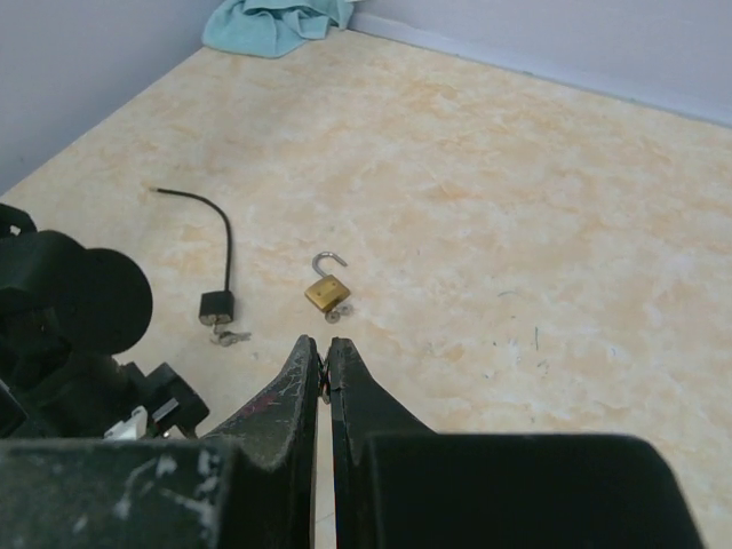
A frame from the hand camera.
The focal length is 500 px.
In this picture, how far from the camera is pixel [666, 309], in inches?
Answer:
18.6
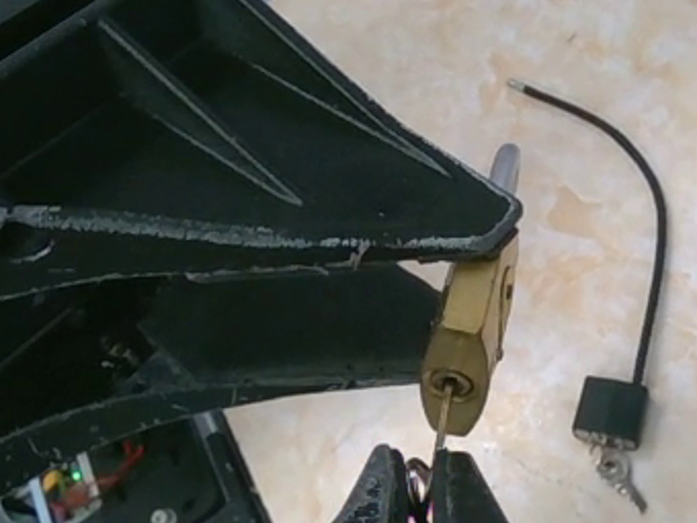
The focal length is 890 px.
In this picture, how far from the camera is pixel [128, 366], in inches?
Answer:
7.5
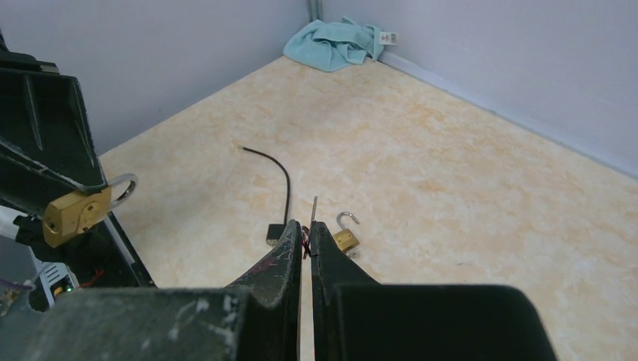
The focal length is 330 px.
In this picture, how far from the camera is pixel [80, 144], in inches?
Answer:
7.6
